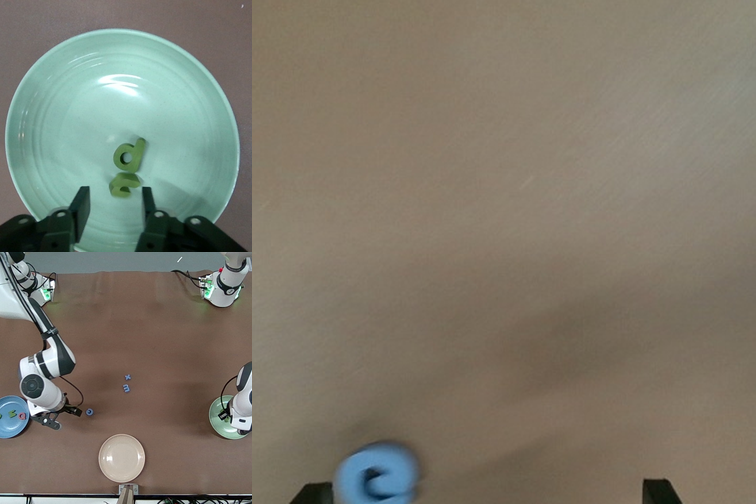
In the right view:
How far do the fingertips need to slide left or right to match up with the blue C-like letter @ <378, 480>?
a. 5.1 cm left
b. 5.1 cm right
a
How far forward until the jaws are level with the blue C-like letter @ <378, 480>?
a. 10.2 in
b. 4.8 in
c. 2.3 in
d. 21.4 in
c
